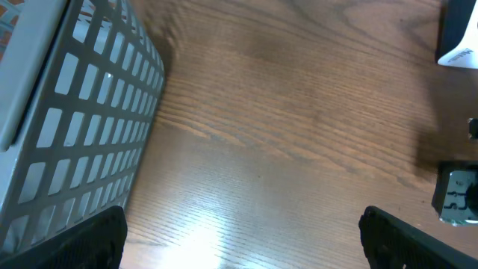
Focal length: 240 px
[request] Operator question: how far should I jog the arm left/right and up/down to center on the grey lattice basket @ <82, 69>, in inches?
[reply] left: 4.4 inches and up: 1.5 inches
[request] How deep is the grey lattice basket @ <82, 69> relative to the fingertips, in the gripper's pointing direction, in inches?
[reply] 4.0 inches
